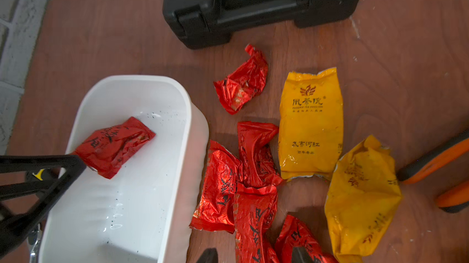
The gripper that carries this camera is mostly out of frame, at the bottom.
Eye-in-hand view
Lining up with the orange-handled pliers — what's the left/right and up/down move for the gripper? Don't use digits.
=> seventeen centimetres right, then one centimetre up
do i go right to grab the white plastic storage box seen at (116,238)?
=> no
Give the straight-line distance between the red tea bag seen at (111,146) and the tool tip. Don't use digits.
=> twenty-five centimetres
How far is it, along the gripper's heading, from the fingertips to the orange-handled pliers? Don't use digits.
=> nine centimetres
